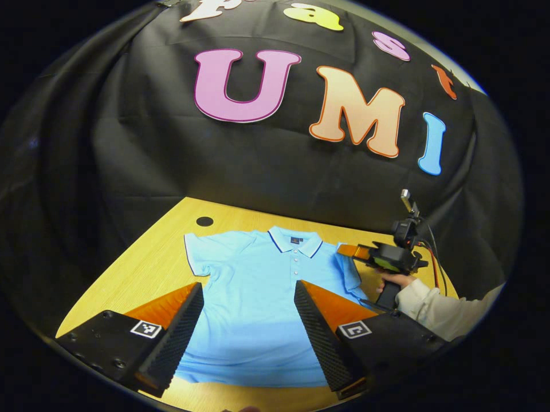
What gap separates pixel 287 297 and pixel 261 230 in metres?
0.266

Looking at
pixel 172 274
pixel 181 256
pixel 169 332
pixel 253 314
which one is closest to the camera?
pixel 169 332

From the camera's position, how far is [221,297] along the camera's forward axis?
0.300m

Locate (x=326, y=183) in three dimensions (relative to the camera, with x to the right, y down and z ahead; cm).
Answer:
(16.8, -8.1, 57.8)

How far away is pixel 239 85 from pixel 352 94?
34.1cm

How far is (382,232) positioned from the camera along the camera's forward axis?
64.8 cm

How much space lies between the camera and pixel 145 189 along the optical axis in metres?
0.563

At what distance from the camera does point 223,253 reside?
1.409 ft

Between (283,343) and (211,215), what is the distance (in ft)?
1.537

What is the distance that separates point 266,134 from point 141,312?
544 mm

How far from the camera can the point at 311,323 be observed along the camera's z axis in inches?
3.77

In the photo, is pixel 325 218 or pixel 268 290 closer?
pixel 268 290

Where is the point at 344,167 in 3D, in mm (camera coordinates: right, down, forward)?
(224, -139, 544)

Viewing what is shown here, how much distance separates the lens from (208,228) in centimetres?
50.7

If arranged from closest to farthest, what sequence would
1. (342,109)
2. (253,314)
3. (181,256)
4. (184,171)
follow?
(253,314) → (181,256) → (342,109) → (184,171)

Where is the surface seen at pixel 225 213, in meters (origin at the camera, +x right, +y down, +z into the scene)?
(-0.164, 0.029, 0.590)

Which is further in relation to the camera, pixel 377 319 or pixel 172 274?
pixel 172 274

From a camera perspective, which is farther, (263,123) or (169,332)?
(263,123)

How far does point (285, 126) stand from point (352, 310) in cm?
52.5

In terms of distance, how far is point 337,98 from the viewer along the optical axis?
433 mm

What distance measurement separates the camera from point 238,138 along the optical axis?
1.694 feet

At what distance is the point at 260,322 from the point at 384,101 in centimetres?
73.6

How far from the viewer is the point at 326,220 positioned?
0.645 metres
